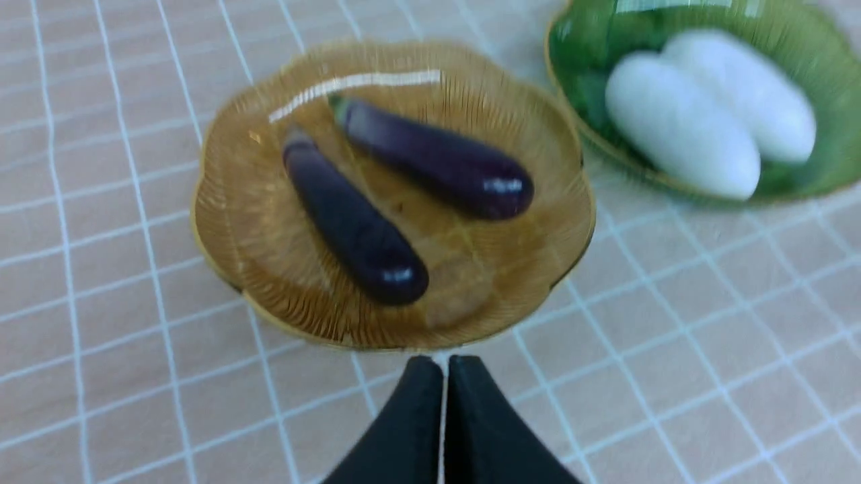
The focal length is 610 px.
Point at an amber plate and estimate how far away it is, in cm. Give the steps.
Pixel: (242, 202)
Opposite edges: (195, 194), (593, 198)
Size in pixels = √((593 − 195)² + (198 − 194)²) = 398 px
True size ≈ 24.4 cm
Distance = focal length × true size ÷ size in pixels = 610 × 24.4 ÷ 398 = 37.4 cm
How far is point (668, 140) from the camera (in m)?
0.408
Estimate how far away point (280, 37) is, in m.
0.502
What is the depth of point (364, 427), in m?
0.320
